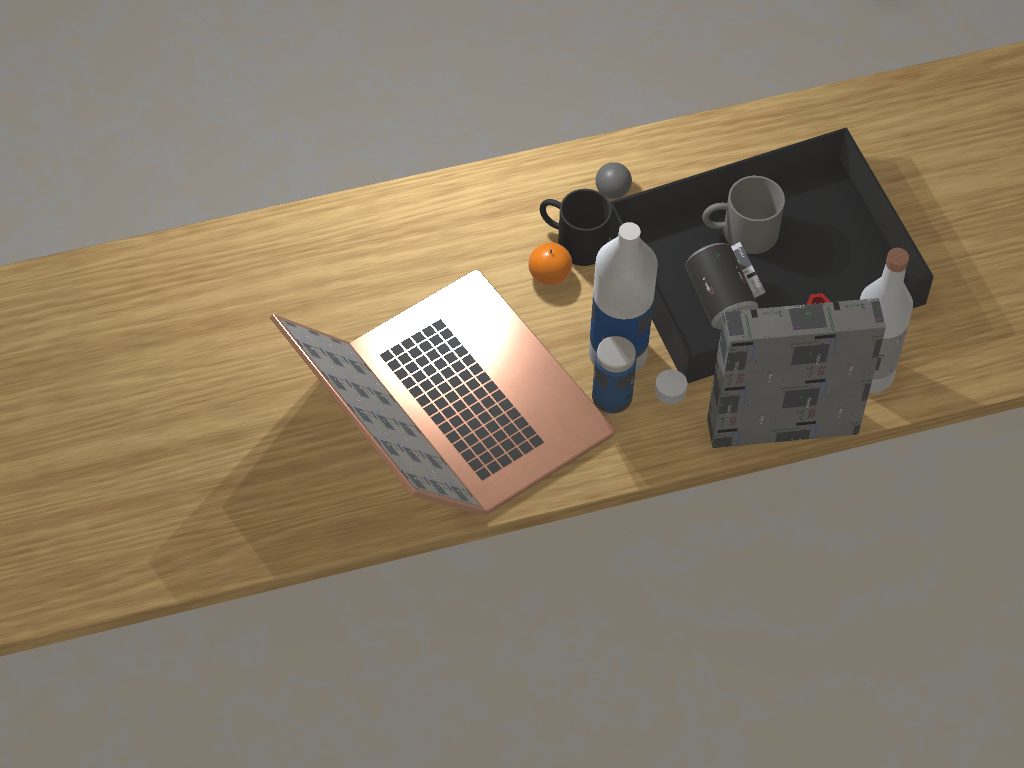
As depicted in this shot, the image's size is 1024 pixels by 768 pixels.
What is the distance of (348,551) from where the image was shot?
3.580 metres

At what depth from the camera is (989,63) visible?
407.1cm

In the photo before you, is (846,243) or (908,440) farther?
(908,440)

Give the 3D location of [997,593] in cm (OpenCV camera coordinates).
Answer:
(83.2, 35.9, 431.2)

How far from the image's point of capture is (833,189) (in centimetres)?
392.9

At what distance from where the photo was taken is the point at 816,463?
14.576ft

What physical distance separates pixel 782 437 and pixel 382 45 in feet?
5.228

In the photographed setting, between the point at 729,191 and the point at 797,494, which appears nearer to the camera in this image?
the point at 729,191

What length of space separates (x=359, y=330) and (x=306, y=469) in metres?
0.251

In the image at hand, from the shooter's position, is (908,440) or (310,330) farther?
(908,440)

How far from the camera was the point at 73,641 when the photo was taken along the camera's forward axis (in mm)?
4236

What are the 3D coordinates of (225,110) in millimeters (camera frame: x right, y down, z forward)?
(-551, -526, 4838)

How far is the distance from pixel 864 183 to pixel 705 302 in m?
0.375

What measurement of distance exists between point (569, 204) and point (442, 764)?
968mm

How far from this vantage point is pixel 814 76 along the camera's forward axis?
4905 millimetres

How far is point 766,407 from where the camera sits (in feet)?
11.804

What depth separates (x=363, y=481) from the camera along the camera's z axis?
3641 mm
